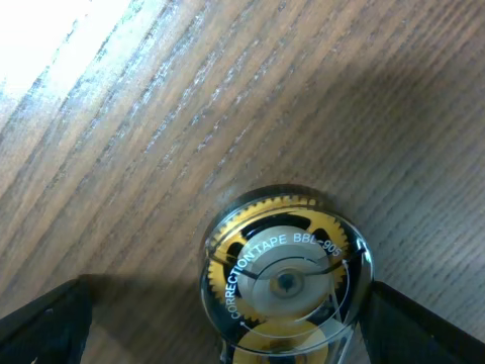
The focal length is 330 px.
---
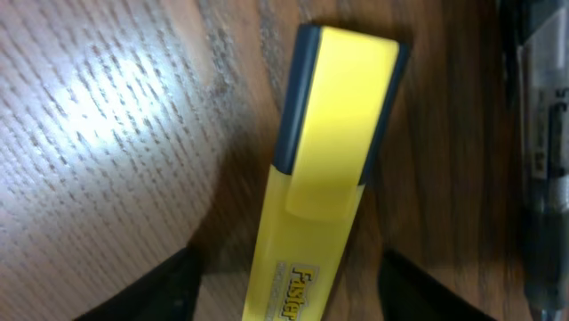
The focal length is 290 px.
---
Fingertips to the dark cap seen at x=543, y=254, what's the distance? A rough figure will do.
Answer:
8 cm
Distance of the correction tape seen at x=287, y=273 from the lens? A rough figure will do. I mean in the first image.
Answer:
9 cm
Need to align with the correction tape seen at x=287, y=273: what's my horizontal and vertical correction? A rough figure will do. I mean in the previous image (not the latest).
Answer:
right by 2 cm / up by 1 cm
